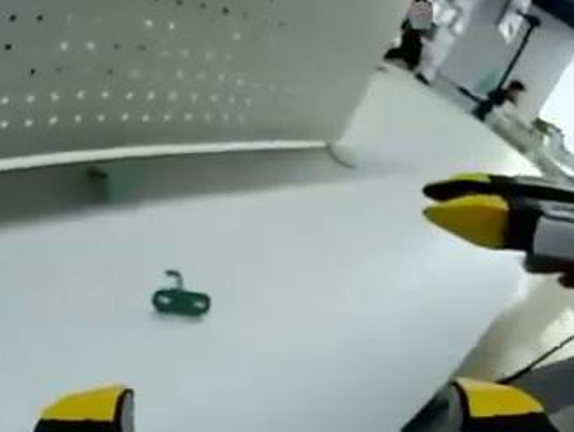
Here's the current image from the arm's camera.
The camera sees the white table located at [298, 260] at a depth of 36.7 centimetres.
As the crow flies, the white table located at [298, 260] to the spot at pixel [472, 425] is 29.4 centimetres.
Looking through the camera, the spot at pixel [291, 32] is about 39.9 centimetres away.
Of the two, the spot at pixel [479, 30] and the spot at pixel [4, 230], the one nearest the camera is the spot at pixel [4, 230].
